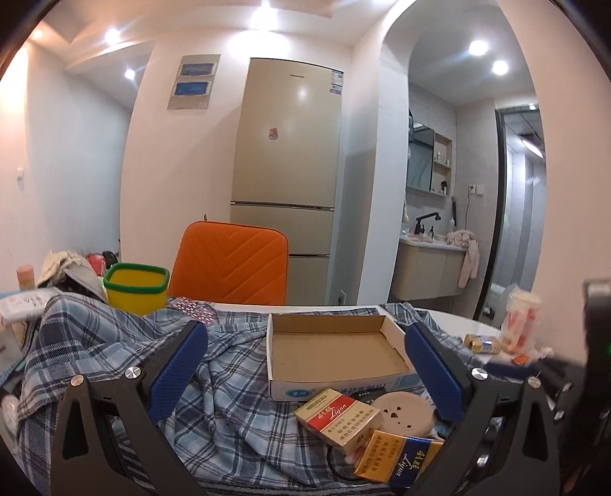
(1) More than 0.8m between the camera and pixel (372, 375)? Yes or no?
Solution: No.
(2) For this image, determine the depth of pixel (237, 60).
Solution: About 126.6cm.
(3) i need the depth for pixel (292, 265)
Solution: About 119.7cm.
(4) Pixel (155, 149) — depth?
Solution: About 130.7cm.
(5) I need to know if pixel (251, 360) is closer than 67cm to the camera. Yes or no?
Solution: Yes.
